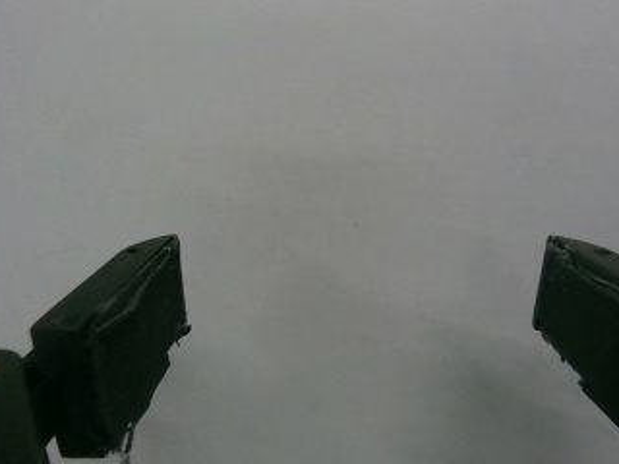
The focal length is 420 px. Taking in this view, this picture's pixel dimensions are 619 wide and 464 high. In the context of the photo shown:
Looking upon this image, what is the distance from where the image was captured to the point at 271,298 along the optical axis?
13.2cm

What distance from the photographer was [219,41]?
203 mm

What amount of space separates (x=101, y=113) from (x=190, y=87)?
38 millimetres

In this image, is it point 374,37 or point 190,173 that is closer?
point 190,173

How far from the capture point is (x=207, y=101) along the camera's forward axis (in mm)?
181

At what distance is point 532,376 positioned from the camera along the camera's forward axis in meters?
0.117

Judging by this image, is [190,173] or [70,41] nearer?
[190,173]

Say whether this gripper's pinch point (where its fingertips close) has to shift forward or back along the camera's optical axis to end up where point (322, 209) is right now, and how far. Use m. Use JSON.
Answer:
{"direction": "forward", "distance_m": 0.037}

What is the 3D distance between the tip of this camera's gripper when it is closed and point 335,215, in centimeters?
3.8

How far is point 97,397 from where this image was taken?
6.4 centimetres

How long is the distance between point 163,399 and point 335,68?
0.493ft

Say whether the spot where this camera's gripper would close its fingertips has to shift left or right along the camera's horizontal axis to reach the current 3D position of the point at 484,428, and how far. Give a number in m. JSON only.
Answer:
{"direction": "right", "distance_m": 0.035}

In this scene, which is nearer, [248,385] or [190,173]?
[248,385]

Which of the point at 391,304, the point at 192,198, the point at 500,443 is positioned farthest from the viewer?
the point at 192,198

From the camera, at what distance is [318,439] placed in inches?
4.35

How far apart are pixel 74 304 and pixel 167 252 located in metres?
0.023

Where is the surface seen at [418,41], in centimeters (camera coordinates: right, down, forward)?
(5.3, -9.2, 20.0)

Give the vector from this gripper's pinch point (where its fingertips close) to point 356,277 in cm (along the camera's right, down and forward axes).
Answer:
(0.3, 0.8, 2.3)

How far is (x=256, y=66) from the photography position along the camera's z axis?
0.632 feet

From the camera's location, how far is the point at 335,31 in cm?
20.6

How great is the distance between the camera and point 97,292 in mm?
71

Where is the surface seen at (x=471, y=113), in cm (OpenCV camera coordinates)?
(6.8, -5.0, 17.3)

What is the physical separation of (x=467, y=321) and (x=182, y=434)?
0.285 ft

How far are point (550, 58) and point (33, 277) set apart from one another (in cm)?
23.1

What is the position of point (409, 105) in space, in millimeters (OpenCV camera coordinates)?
(42, -54, 177)

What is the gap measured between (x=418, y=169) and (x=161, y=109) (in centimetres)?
11.0

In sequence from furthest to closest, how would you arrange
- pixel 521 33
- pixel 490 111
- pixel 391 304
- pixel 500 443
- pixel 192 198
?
1. pixel 521 33
2. pixel 490 111
3. pixel 192 198
4. pixel 391 304
5. pixel 500 443
